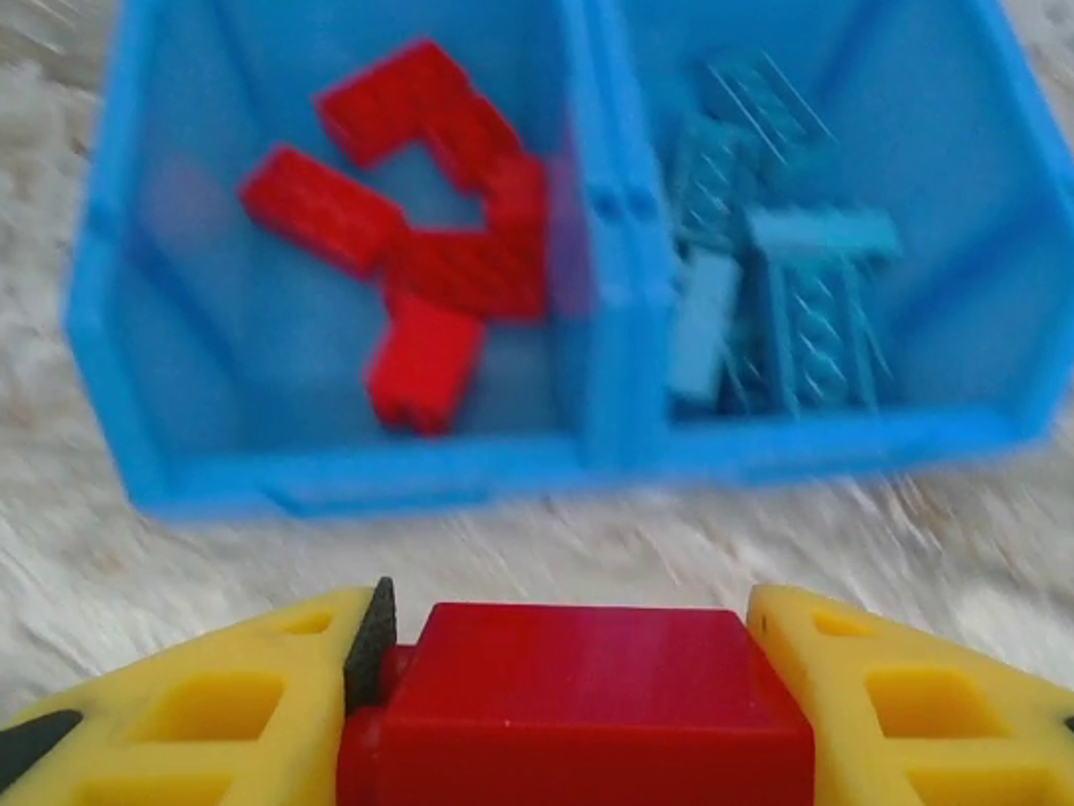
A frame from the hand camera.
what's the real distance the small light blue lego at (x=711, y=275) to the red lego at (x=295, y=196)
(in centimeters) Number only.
17.5
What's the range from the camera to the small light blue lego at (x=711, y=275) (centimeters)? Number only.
30.9
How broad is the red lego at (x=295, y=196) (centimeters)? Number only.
3.4
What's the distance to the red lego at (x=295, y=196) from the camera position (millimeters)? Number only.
323
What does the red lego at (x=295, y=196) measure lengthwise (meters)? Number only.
0.069
